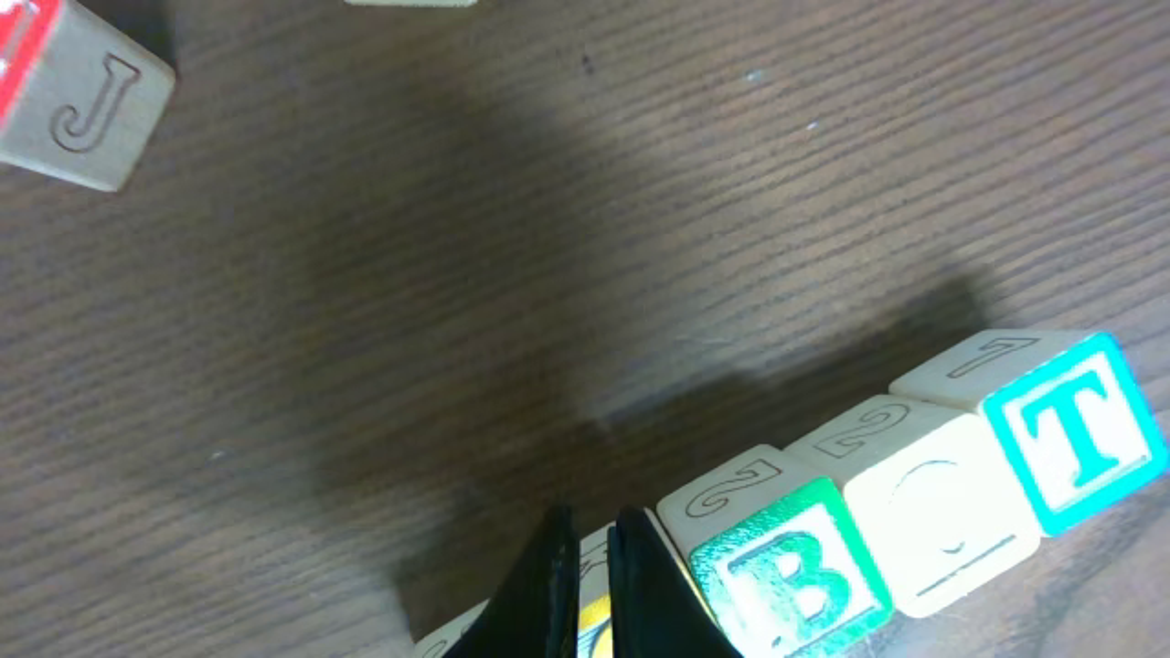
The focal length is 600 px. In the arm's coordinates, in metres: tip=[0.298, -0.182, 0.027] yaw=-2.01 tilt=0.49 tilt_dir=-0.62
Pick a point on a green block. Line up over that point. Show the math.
Green block: pixel (790, 582)
Where the gripper would land: (568, 486)
Gap right in the image ≈ 0.038 m
Gap up in the image ≈ -0.011 m
Image right, in the arm's axes = (cos(yaw), sin(yaw)) = (cos(-2.01), sin(-2.01)) = (-0.425, -0.905)
Image up, in the arm's axes = (-sin(yaw), cos(yaw)) = (0.905, -0.425)
Move = gap right × image right + gap up × image up = 0.038 × (-0.425, -0.905) + (-0.011) × (0.905, -0.425) = (-0.026, -0.030) m
Target = tip + move = (0.298, -0.182) + (-0.026, -0.030) = (0.272, -0.212) m
Distance to move = √((-0.026)² + (-0.030)²) = 0.040 m
Already lined up (within 0.02 m)? 0.040 ≥ 0.02, so no
